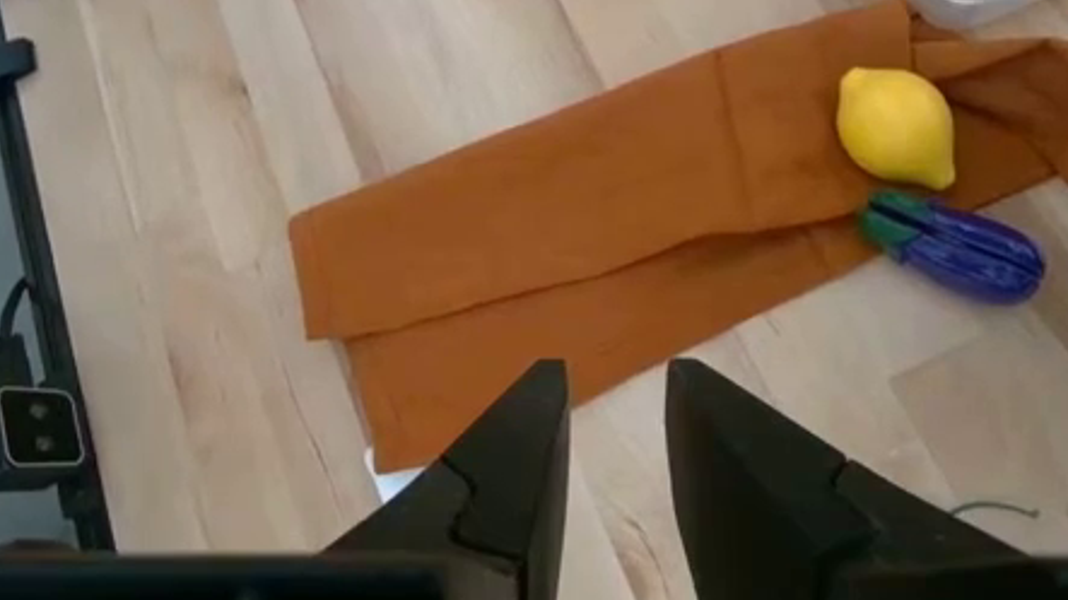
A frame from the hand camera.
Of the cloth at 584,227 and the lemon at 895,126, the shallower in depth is the lemon.
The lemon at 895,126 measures five centimetres across.
